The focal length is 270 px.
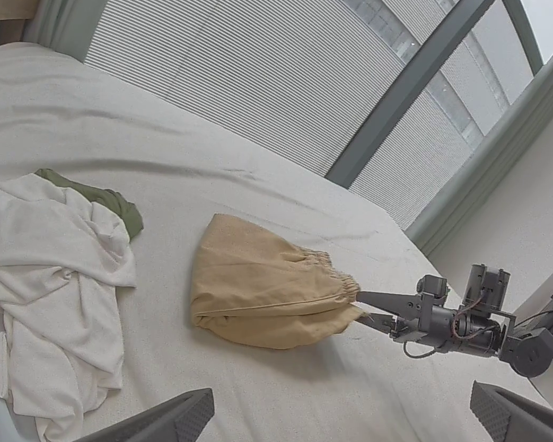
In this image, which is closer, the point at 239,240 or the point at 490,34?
the point at 239,240

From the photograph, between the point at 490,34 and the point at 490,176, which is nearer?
the point at 490,34

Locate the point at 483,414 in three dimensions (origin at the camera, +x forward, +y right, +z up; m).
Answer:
(0.059, 0.065, -0.063)

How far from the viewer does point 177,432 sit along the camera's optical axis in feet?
0.219

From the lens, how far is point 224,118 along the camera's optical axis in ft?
3.976

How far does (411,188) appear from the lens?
163.7cm

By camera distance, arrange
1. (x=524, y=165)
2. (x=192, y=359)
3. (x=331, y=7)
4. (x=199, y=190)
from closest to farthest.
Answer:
(x=192, y=359) → (x=199, y=190) → (x=331, y=7) → (x=524, y=165)

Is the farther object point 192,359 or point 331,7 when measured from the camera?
point 331,7

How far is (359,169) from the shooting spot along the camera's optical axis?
145.3 cm

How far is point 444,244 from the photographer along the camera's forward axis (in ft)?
6.086

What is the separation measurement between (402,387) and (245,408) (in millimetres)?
288

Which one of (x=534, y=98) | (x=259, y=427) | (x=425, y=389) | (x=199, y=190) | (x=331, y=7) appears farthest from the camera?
(x=534, y=98)

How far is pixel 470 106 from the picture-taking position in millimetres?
1373

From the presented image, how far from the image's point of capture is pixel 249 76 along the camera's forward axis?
114.8 centimetres

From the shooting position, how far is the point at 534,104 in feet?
4.214

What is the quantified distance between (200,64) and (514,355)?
1.313 metres

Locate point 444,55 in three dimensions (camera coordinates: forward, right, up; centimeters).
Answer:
(115.0, 82.0, 89.7)

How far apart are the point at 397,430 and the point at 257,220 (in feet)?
1.556

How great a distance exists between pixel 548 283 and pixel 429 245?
0.919 meters

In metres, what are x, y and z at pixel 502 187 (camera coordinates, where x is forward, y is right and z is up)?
(1.601, 1.646, 0.297)

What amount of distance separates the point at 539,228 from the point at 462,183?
658 mm

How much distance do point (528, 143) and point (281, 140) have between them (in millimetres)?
1822

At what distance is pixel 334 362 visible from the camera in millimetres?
368
